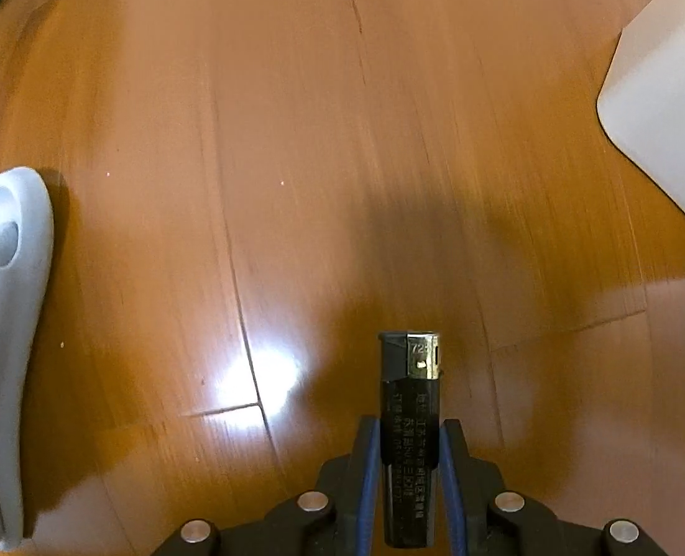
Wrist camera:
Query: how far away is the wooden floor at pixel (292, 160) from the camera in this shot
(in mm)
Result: 191
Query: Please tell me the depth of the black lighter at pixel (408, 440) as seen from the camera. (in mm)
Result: 107
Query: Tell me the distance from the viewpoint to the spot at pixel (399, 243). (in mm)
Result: 187
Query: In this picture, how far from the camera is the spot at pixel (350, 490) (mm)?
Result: 77
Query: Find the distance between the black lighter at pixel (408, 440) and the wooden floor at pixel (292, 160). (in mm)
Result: 146
